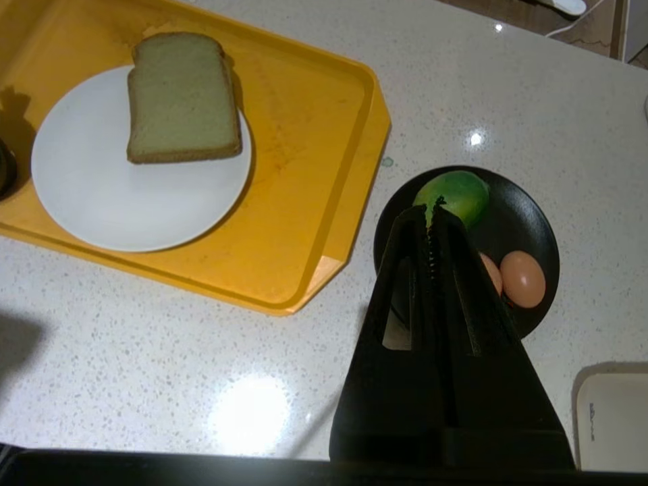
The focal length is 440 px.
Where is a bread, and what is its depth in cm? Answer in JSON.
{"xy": [181, 88], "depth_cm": 44.3}
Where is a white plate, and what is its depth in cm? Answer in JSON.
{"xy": [136, 208], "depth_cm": 42.8}
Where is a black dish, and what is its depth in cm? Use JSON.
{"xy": [514, 228], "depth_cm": 48.1}
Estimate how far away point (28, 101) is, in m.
0.447
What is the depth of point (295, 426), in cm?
41.2
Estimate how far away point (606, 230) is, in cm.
51.4
